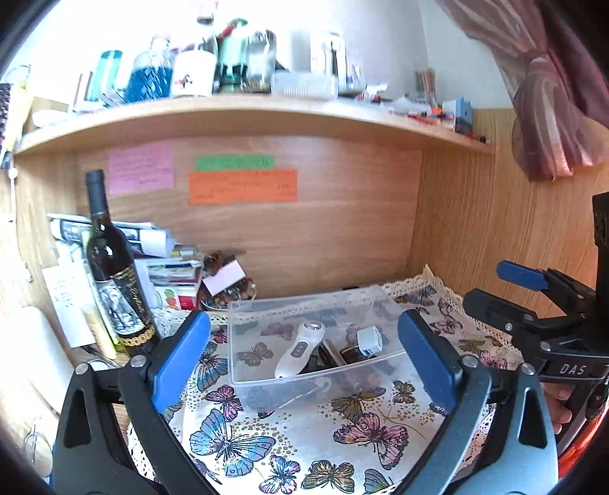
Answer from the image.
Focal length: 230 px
Operator: Is the gap between the camera and the spot at (479, 315) smaller than 300 millimeters? Answer in JSON.
Robot: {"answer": true}
Operator: What's the camera depth reading for the spot at (369, 72)? [millimeters] No need to be exact. Answer in JSON.
Robot: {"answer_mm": 415}
Operator: Need depth of the spot at (274, 73) from the camera. [millimeters] No need to be exact. Answer in JSON.
Robot: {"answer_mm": 169}
Operator: Estimate depth: the spot at (191, 281). [millimeters] No need to be exact. Answer in JSON.
Robot: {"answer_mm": 334}
